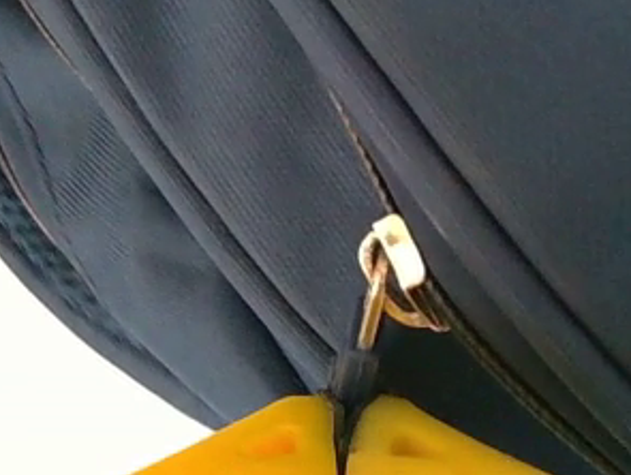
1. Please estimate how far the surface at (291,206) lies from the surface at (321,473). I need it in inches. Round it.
Roughly 2 inches.
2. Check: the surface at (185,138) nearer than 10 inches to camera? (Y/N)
Y
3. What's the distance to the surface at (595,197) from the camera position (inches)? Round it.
About 4 inches from the camera.
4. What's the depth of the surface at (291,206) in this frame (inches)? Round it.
Depth: 5 inches.
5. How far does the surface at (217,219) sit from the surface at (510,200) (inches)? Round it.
Roughly 2 inches in a straight line.
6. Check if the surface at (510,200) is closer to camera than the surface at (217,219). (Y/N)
Y
